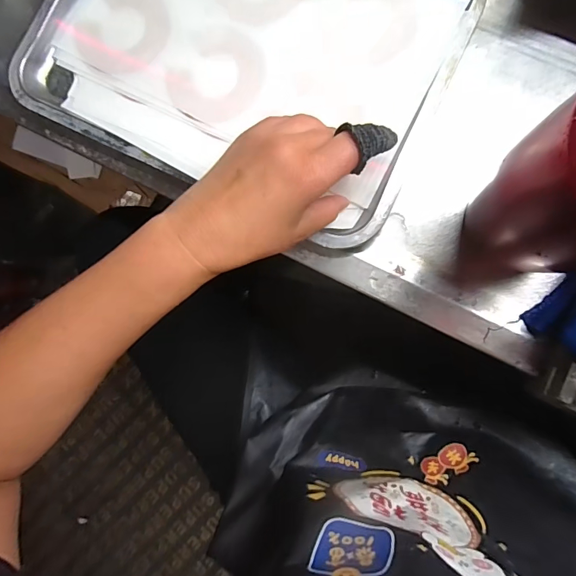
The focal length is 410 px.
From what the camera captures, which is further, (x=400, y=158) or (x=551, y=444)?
(x=551, y=444)

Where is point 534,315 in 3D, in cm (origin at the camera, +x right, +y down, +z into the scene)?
(18.1, 1.9, 29.1)

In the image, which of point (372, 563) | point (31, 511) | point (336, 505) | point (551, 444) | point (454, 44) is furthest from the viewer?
point (31, 511)

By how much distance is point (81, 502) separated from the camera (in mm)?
1047

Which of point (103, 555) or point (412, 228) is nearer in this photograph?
point (412, 228)

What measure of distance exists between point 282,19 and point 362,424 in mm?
346

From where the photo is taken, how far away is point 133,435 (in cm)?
102.3

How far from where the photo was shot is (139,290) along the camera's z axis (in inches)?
9.44

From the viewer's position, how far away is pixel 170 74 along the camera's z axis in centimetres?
34.2

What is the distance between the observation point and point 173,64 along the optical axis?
341 millimetres

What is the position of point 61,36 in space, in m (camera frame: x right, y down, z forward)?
(-0.200, -0.224, 0.356)

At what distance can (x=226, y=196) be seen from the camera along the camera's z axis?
24.4 cm

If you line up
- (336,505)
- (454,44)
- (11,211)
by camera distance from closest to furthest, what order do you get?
(336,505) < (454,44) < (11,211)

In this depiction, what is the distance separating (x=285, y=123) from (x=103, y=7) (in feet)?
0.757

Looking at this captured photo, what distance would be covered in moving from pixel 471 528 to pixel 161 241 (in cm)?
25.4

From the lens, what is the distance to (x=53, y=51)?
35.7 centimetres

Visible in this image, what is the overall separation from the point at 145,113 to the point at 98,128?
0.129 feet

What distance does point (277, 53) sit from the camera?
0.327 metres

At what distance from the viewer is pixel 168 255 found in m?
0.242

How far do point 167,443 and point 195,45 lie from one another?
35.63 inches

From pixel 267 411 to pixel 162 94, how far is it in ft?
1.045

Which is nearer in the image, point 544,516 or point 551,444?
point 544,516

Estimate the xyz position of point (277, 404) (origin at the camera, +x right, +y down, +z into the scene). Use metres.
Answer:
(-0.008, 0.118, 0.445)
